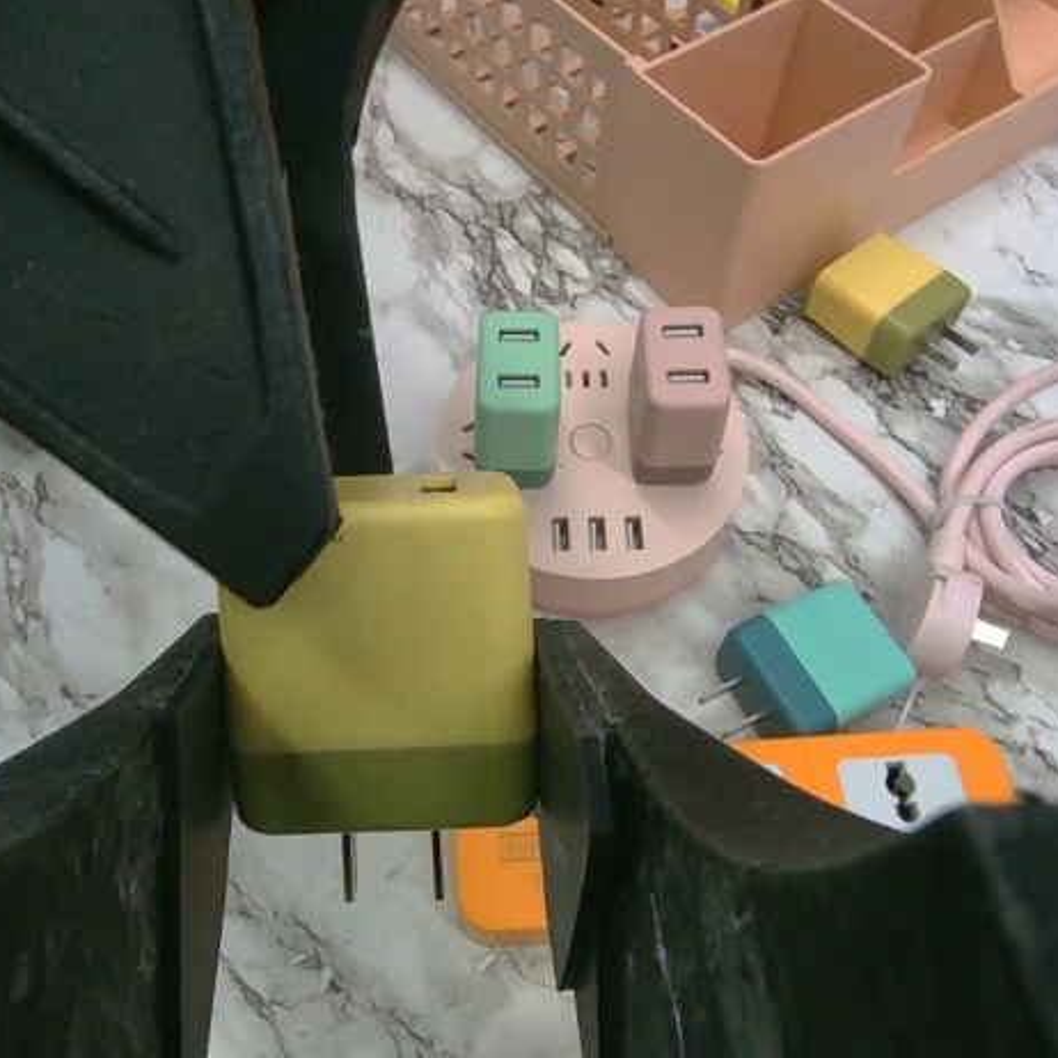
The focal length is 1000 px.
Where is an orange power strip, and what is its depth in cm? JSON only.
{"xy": [898, 777], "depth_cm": 28.4}
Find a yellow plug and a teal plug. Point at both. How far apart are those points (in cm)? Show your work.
Yellow plug: pixel (385, 662), depth ≈ 12.2 cm
Teal plug: pixel (514, 335), depth ≈ 31.2 cm
Difference in the image plane ≈ 8.0 cm
Depth difference = 31.2 − 12.2 = 19.0 cm
Straight-line distance = √(difference in the image plane² + depth difference²) = √(8.0² + 19.0²) = 20.6 cm
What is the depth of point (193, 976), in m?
0.11
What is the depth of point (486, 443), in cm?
31.4
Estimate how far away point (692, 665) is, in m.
0.33
